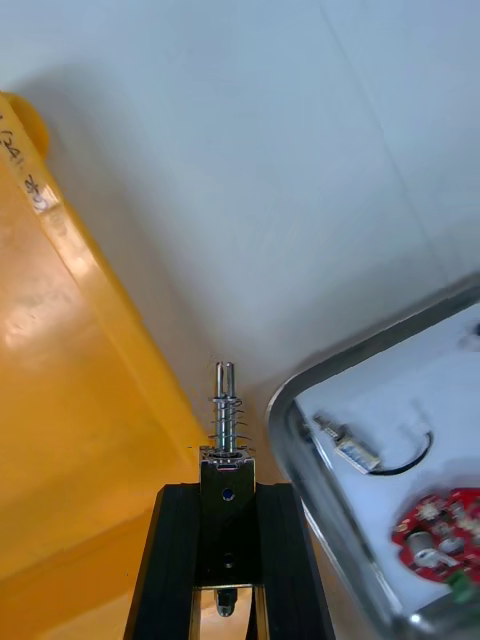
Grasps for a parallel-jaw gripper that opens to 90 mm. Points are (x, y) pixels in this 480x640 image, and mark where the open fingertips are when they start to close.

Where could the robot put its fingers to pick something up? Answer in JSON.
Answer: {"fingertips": [[330, 461], [365, 424]]}

